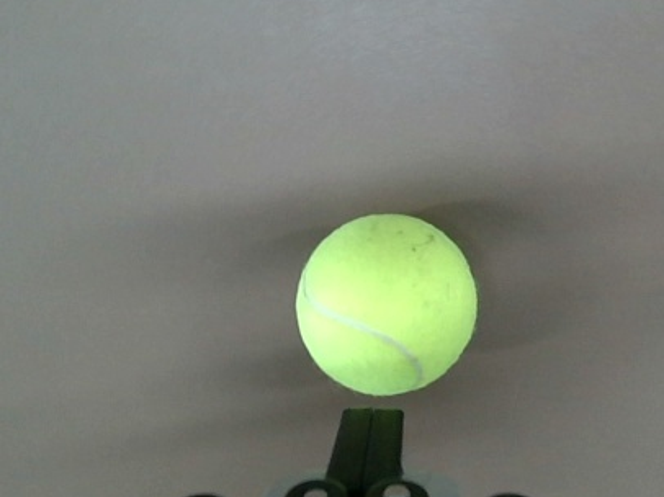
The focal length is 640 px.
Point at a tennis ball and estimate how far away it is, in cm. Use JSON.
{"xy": [385, 304], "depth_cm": 17.7}
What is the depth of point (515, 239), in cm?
24.0
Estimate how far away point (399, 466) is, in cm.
13.6
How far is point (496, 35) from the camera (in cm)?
22.4
